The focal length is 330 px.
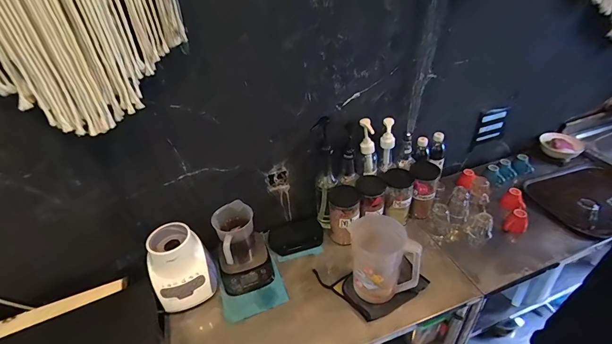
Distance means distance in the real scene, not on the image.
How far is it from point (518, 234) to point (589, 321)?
1.033ft

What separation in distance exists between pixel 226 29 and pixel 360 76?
0.38m

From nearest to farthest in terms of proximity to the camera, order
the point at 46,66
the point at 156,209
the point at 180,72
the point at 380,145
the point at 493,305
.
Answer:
1. the point at 46,66
2. the point at 180,72
3. the point at 156,209
4. the point at 380,145
5. the point at 493,305

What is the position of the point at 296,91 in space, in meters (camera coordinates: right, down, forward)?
(-0.026, -0.211, 0.859)

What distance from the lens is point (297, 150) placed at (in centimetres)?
97.7

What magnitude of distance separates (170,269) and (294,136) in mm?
493

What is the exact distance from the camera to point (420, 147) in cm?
109.6

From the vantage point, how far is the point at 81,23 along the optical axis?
0.59m

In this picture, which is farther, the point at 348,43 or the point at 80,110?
the point at 348,43

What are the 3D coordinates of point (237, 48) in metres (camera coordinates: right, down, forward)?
(-0.159, -0.286, 0.753)

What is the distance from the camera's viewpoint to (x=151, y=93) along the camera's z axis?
28.97 inches

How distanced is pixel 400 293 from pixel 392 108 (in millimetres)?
539

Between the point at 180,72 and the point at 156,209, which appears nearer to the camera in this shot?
the point at 180,72

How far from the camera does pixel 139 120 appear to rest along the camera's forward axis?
0.76 metres

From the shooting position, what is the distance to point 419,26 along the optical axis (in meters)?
0.85

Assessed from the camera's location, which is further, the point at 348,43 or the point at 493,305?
the point at 493,305

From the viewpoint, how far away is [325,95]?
0.89m

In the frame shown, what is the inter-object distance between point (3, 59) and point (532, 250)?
139.0 cm

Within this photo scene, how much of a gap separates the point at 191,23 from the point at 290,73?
25.2 centimetres

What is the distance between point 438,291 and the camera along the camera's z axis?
36.72 inches

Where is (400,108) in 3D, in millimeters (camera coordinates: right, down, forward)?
(290, -196, 1001)

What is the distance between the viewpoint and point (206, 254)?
949 millimetres

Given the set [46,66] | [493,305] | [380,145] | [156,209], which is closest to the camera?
[46,66]
